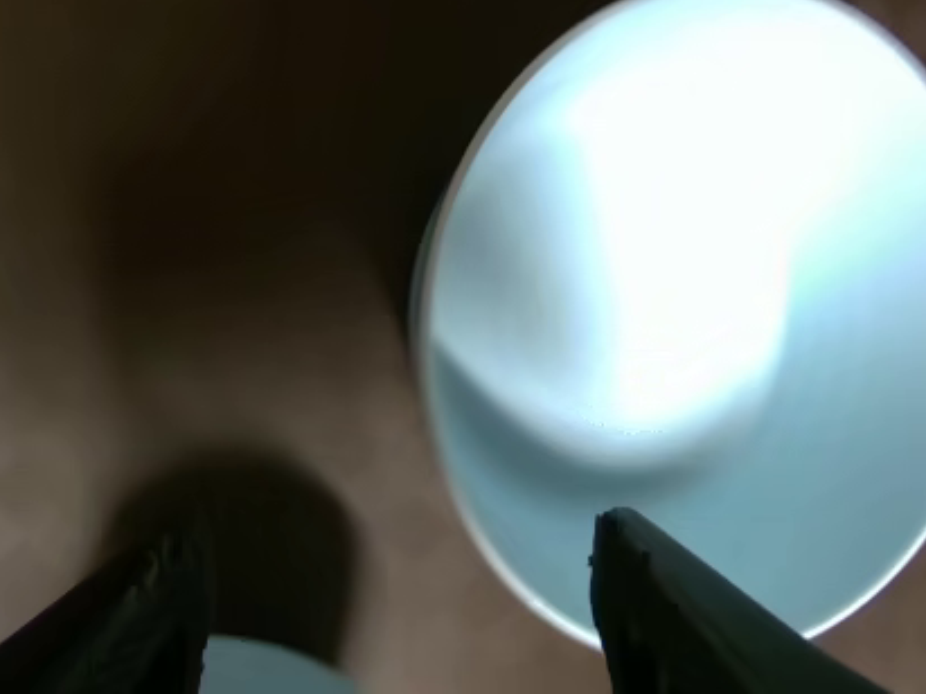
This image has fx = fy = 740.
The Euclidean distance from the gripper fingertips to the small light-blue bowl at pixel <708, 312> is 11.7 cm.
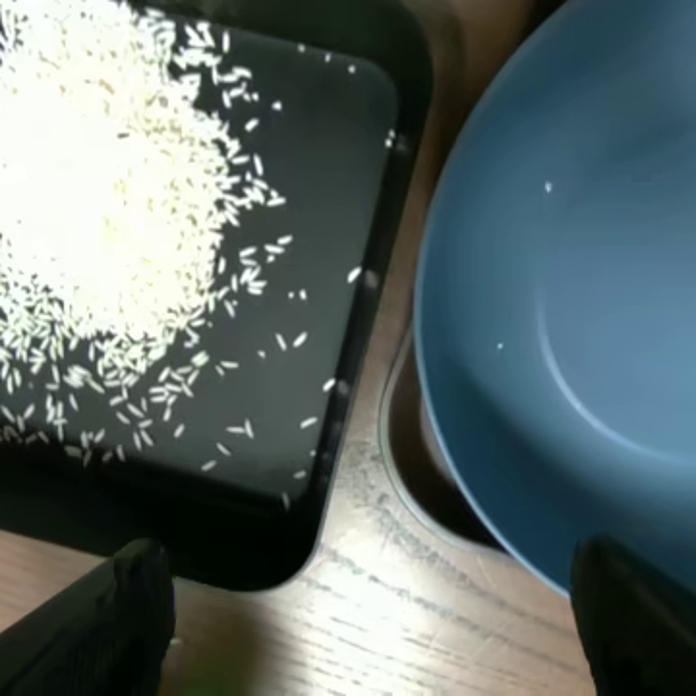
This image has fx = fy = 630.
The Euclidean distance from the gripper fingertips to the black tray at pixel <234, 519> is 15.3 cm.
